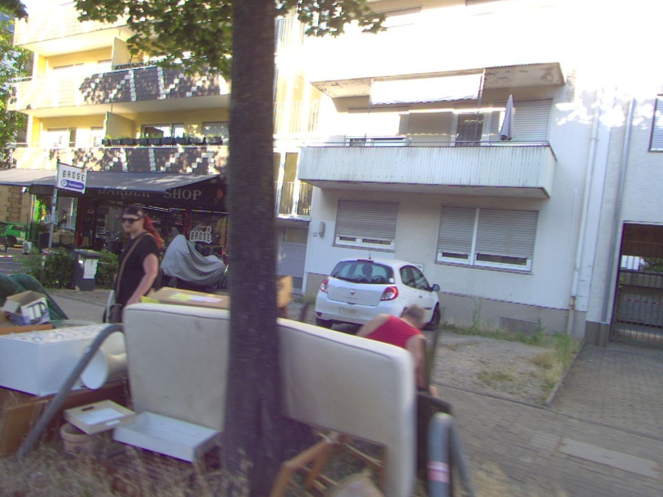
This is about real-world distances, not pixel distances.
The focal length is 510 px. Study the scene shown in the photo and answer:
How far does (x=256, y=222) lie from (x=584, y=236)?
11503 mm

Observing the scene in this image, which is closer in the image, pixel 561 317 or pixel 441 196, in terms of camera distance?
pixel 561 317

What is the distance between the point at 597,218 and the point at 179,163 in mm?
12582

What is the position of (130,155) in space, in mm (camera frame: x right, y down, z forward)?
(-7200, -3215, 18293)

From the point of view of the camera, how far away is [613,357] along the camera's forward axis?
35.5 ft

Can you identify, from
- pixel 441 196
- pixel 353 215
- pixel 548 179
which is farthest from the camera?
pixel 353 215

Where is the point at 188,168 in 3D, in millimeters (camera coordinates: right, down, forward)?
(-4765, -2551, 16957)

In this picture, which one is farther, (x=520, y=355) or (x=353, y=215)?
(x=353, y=215)

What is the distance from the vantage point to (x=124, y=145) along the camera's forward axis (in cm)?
1845

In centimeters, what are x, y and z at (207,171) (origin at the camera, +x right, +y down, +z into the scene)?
(-400, -238, 1651)

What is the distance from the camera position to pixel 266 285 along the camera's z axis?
2.80 m

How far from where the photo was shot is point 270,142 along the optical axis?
2960 millimetres

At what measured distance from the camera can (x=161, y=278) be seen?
4.81 meters

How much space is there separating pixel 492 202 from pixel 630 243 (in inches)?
161

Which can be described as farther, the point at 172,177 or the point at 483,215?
the point at 172,177

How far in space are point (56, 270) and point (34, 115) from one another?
49.6 ft

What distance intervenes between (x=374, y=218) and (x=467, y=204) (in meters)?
2.73

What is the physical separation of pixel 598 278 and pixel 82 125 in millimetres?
20606

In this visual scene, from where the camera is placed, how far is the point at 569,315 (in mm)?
12360

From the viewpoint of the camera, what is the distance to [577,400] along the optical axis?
6.60m

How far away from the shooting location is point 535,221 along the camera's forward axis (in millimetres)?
13008

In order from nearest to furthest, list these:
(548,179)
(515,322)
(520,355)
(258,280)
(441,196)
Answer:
(258,280)
(520,355)
(548,179)
(515,322)
(441,196)

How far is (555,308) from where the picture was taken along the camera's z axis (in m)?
12.6
